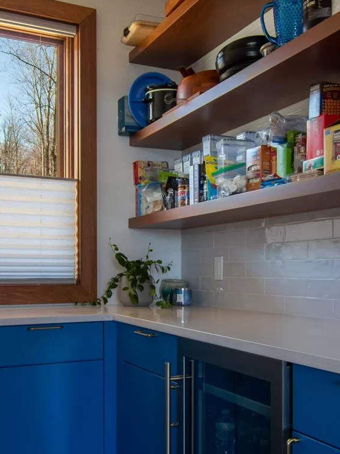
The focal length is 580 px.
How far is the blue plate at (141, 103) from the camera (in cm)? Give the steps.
Edge pixels: (164, 74), (135, 121)
True size ≈ 30.2 cm
Apparent size = √((164 − 135)² + (121 − 74)²) = 55 px
Depth = focal length × true size / apparent size = 580 × 30.2 / 55 = 318.5 cm
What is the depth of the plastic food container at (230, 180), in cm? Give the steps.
Edge pixels: (244, 162), (217, 197)
True size ≈ 18.1 cm
Apparent size = √((244 − 217)² + (197 − 162)²) = 44 px
Depth = focal length × true size / apparent size = 580 × 18.1 / 44 = 238.6 cm
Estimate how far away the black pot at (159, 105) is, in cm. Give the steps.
Edge pixels: (152, 85), (152, 122)
True size ≈ 19.5 cm
Apparent size = 122 − 85 = 37 px
Depth = focal length × true size / apparent size = 580 × 19.5 / 37 = 305.7 cm
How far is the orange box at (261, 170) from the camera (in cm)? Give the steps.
Edge pixels: (258, 145), (258, 189)
True size ≈ 16.2 cm
Apparent size = 189 − 145 = 44 px
Depth = focal length × true size / apparent size = 580 × 16.2 / 44 = 213.5 cm
